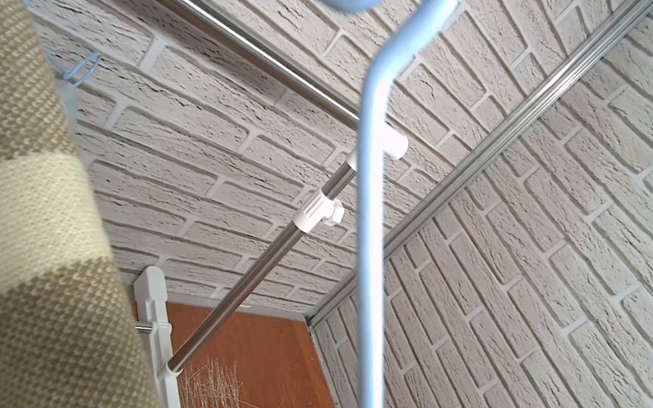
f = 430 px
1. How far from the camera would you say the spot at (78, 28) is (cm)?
around 51.5 cm
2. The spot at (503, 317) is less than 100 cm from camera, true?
yes
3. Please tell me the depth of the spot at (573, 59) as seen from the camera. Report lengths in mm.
around 767 mm
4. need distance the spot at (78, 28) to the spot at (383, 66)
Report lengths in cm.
around 53.0 cm
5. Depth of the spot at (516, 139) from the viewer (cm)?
around 82.1 cm
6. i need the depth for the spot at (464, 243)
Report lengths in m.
around 0.839 m
